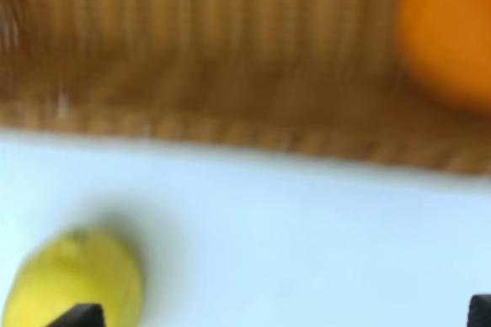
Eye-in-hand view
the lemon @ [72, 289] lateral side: Left.
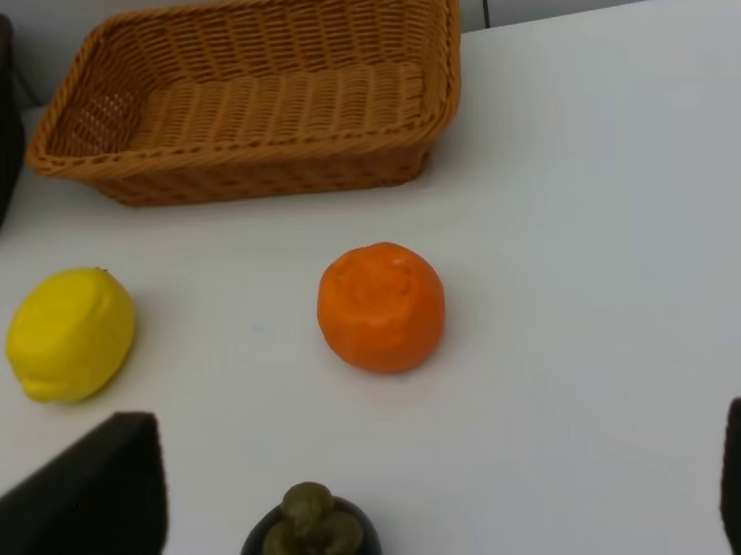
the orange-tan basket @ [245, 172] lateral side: Left.
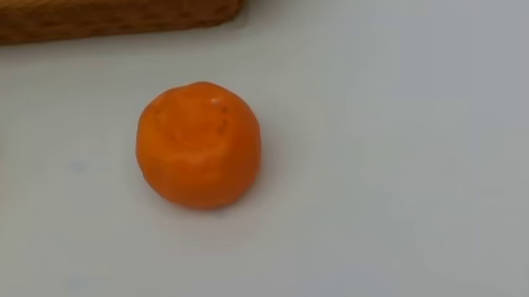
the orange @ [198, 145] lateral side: Left.
